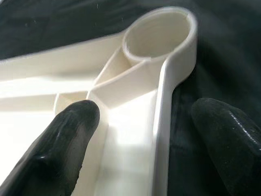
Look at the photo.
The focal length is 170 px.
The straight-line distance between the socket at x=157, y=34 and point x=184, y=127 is 0.08 m.
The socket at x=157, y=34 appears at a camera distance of 0.14 m.
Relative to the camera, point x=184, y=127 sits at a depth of 0.12 m.
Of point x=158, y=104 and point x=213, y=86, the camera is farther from point x=213, y=86.
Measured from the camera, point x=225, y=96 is 0.12 m away.
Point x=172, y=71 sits 0.11 m from the camera.
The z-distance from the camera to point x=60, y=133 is 0.06 m.
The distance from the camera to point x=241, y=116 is 0.07 m.
